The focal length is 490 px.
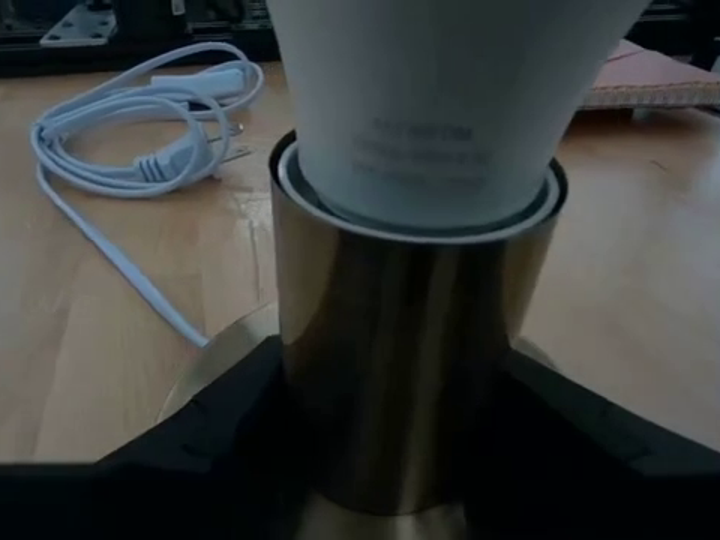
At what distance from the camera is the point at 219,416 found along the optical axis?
2.67 inches

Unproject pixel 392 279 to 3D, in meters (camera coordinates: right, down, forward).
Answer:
(0.004, 0.001, 0.061)

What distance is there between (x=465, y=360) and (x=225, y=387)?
0.038 metres

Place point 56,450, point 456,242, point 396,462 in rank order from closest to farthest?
point 456,242, point 396,462, point 56,450

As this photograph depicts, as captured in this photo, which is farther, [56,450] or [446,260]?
[56,450]

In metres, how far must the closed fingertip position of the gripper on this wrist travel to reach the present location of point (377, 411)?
0.036

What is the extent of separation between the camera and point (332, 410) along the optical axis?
77 mm

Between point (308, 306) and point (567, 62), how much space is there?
0.143 ft

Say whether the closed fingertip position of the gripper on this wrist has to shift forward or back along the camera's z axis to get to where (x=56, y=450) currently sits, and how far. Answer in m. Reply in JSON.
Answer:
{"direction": "forward", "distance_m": 0.025}

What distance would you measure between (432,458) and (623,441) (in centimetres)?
2.9

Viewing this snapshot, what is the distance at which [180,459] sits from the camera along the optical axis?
56 millimetres

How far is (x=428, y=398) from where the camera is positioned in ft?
0.239

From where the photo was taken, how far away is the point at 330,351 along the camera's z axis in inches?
2.79

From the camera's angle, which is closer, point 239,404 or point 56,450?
point 239,404

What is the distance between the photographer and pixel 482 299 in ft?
0.213

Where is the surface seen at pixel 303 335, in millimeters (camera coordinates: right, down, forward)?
(-9, 10, 73)

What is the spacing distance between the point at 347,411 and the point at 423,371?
15 mm

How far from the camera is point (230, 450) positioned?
0.198ft

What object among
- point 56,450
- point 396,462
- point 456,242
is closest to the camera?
point 456,242

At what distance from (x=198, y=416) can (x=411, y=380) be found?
31mm

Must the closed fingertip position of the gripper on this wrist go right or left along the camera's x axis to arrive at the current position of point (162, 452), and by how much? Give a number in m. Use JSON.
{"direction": "left", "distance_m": 0.029}

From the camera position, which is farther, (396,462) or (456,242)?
(396,462)

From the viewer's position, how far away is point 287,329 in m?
0.078

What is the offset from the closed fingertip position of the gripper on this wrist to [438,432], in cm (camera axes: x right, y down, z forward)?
(0.8, 0.6, -3.2)

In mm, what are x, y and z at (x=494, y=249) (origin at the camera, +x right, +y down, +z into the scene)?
(16, -2, 60)

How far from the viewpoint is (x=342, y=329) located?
6.8cm

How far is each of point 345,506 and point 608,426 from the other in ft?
0.156
